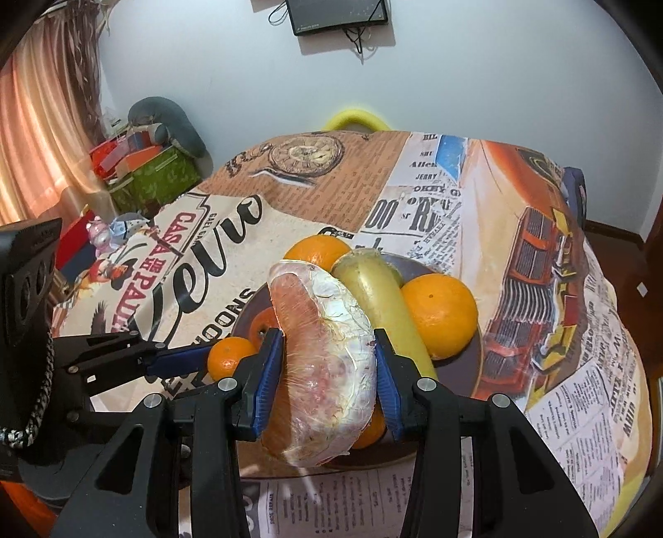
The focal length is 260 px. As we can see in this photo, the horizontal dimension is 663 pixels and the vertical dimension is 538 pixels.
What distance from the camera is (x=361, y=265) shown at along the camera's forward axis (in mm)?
147

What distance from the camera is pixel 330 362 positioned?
0.316 ft

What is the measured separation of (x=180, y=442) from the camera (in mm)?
62

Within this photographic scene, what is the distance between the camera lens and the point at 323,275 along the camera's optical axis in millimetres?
123

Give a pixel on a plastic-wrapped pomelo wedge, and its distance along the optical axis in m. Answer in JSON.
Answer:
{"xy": [327, 351], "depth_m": 0.099}

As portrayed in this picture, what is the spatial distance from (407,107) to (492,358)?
1.117 metres

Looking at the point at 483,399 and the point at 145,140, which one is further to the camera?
the point at 145,140

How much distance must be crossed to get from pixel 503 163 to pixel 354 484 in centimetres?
42.5

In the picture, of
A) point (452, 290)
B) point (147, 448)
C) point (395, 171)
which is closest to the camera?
point (147, 448)

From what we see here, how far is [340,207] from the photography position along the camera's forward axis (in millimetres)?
330

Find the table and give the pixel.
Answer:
(580, 414)

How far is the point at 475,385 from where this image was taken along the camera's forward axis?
0.448 ft

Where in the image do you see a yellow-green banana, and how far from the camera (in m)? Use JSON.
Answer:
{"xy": [385, 305], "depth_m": 0.136}

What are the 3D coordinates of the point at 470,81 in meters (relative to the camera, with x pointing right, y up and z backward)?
(0.613, 0.810, -0.713)

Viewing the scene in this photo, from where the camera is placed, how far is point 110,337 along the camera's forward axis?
0.121 metres

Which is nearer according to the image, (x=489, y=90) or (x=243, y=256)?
(x=243, y=256)

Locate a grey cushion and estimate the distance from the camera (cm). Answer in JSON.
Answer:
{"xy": [166, 124], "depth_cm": 104.8}

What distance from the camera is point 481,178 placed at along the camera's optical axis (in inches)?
11.25

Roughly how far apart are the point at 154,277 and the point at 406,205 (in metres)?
0.338

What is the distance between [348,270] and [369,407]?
0.080 metres

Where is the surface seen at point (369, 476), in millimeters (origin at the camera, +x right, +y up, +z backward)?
(28, -126, -121)
